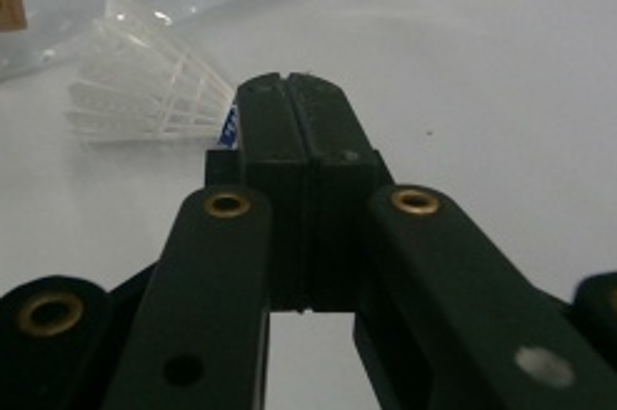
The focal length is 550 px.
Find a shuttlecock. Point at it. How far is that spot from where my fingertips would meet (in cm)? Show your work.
Where the fingertips would meet: pixel (289, 163), depth ≈ 11.2 cm
Shuttlecock: pixel (146, 91), depth ≈ 22.1 cm
Forward = object depth - fingertip depth = 22.1 - 11.2 = 10.9 cm
Right of the fingertips ≈ -5.0 cm
Down from the fingertips ≈ -2.3 cm
Distance = √(forward² + right² + down²) = √(10.9² + (-5.0)² + (-2.3)²) = 12.2 cm
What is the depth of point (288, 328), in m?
0.183
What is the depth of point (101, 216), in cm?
21.0
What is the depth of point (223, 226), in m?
0.070
